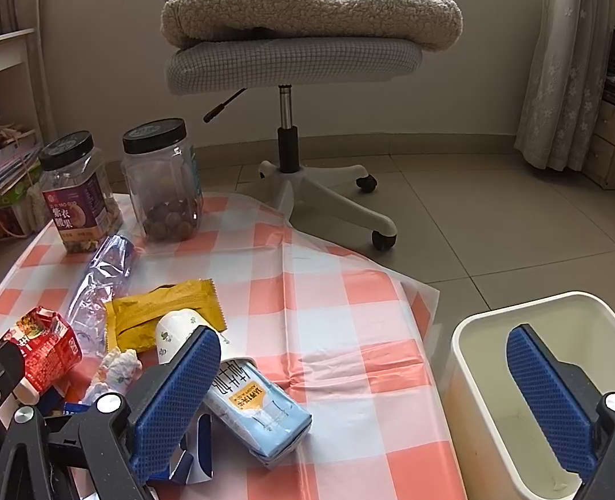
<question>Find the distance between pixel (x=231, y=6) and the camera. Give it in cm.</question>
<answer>45 cm or so.</answer>
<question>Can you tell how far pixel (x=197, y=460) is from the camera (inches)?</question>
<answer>9 in.</answer>
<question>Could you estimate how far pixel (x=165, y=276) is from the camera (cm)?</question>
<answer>43 cm from the camera.</answer>
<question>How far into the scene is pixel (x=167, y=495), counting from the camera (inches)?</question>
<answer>It's roughly 8 in from the lens.</answer>
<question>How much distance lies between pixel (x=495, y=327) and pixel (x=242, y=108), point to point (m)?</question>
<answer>Approximately 1.19 m.</answer>
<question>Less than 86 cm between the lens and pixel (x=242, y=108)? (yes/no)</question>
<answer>No.</answer>
